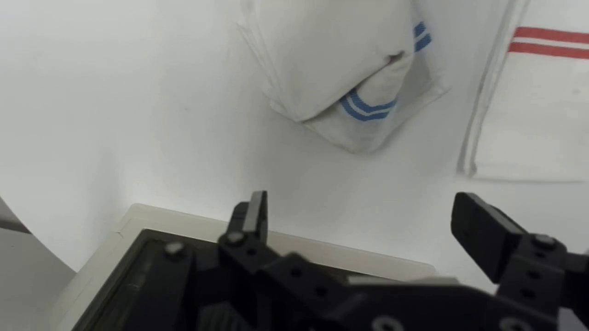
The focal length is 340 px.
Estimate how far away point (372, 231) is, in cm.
49.6
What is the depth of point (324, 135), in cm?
40.9
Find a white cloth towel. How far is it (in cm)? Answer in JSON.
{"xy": [350, 63], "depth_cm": 34.3}
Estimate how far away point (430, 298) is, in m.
0.092
